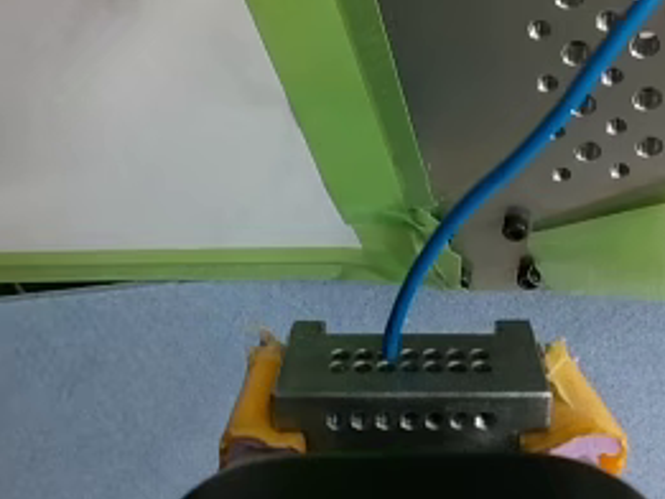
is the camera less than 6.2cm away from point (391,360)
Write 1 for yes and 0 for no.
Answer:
0
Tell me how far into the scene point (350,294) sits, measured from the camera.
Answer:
Depth: 39.1cm.
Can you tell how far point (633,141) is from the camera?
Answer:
The camera is 25.6cm from point (633,141).
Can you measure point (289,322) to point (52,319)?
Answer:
Around 13.6cm, point to point.
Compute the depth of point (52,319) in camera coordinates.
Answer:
Roughly 44.5cm.
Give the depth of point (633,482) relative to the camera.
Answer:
The camera is 44.4cm from point (633,482).
